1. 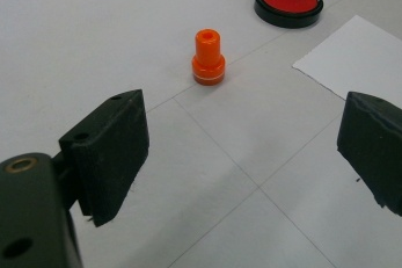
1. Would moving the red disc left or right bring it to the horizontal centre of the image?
left
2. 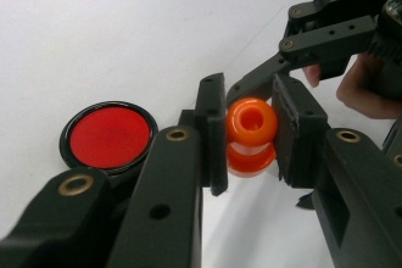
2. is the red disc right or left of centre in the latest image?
left
